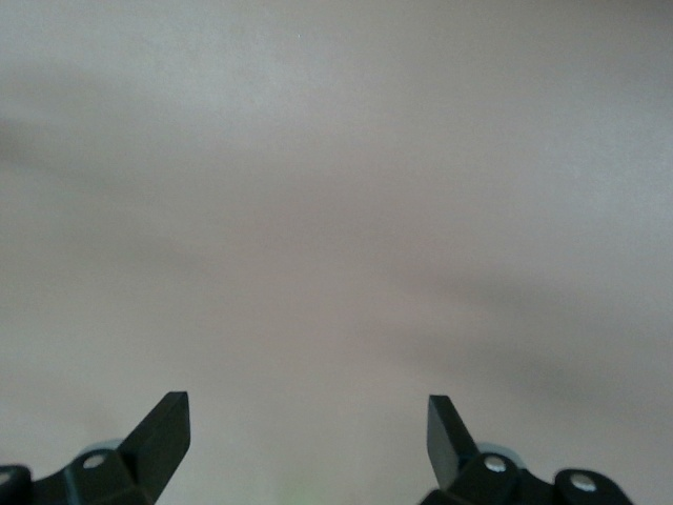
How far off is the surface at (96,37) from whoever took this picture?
49.8 cm

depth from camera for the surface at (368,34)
46.6 cm

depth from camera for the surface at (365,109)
48.6 cm

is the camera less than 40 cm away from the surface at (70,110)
no

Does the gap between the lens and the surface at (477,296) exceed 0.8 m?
no

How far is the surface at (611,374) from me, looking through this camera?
52.9 cm

